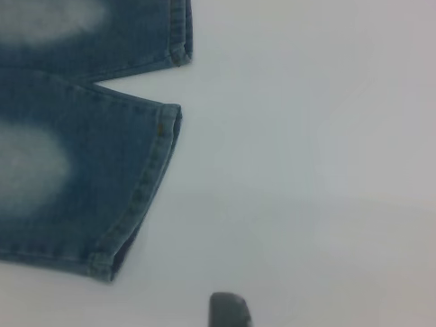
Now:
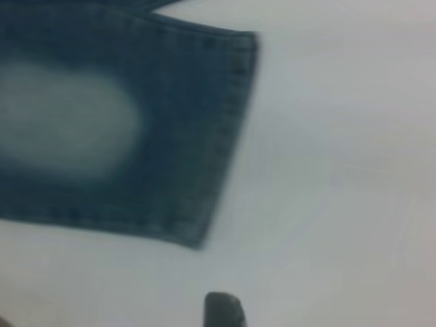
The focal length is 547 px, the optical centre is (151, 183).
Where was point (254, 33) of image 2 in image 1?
[179, 106]
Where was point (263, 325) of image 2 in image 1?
out of view
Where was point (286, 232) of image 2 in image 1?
[194, 272]
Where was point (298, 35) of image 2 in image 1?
[215, 111]
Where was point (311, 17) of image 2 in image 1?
[226, 98]
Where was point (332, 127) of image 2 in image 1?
[240, 185]
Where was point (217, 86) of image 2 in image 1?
[143, 145]
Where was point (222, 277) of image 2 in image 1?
[132, 311]
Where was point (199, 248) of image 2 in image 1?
[110, 282]
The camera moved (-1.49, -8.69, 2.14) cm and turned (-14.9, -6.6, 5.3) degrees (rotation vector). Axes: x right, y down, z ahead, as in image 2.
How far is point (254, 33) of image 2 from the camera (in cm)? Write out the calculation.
Same point in image 1: (179, 106)
Lens distortion: small
Corrected for the turn = (179, 106) rotated by (14.9, 6.6, -5.3) degrees = (233, -56)
Parallax in y = -56 - 33 = -89 px
Pixels from centre = -56 - 183 = -239 px
Depth = (focal length · move down - pixels from centre · move ahead) / parallax = (547 · (-8.69) - (-239) · 2.14) / (-89) = (-4753.43 - (-511.46)) / (-89) = -4241.97 / (-89) = 47.7 cm
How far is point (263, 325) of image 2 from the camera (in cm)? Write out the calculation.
Same point in image 1: out of view, so can't triangulate
Depth by eye ≈ 40.0 cm
